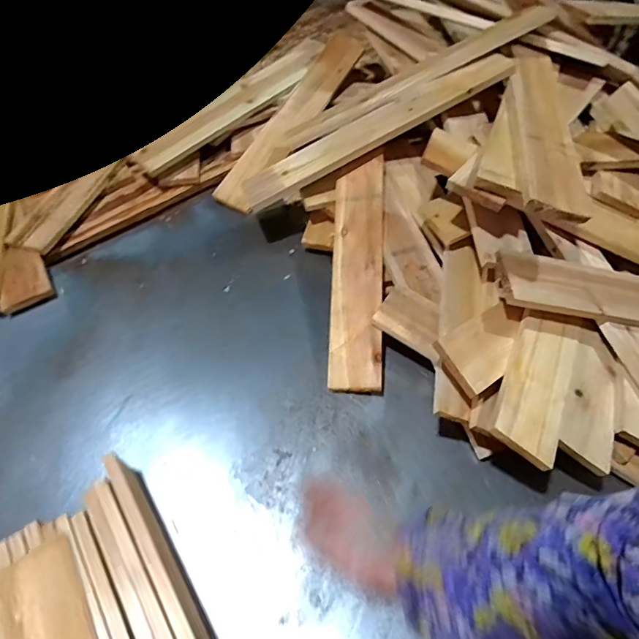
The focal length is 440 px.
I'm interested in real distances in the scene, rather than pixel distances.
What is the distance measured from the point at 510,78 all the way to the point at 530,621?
2.489 ft

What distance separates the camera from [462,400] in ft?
1.842

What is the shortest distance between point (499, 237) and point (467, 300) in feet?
0.339

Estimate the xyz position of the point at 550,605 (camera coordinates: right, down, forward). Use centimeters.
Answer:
(18.0, 22.3, 34.3)

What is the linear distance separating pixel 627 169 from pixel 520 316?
0.359 metres

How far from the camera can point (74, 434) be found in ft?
2.045

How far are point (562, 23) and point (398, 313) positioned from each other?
641 millimetres

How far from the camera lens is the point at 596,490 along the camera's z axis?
0.585 m

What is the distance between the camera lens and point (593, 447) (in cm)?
52.6

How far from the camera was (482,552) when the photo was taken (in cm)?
37.7

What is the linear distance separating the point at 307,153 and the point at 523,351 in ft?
1.559

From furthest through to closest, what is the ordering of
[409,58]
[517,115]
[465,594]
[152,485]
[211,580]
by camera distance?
1. [409,58]
2. [517,115]
3. [152,485]
4. [211,580]
5. [465,594]

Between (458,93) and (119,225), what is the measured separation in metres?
0.644

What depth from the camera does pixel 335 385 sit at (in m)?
0.647

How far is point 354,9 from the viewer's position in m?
0.942

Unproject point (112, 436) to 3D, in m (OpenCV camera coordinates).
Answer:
(-0.292, 0.165, 0.620)

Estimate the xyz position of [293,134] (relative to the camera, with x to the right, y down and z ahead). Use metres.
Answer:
(-0.050, -0.355, 0.846)

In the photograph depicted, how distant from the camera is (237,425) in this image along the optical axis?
0.630 meters

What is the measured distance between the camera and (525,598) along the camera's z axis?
35.8cm

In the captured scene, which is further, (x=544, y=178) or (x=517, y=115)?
(x=517, y=115)

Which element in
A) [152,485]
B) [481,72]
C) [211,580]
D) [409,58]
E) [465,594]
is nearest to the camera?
[465,594]

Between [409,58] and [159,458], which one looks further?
[409,58]

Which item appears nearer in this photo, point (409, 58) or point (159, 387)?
point (159, 387)
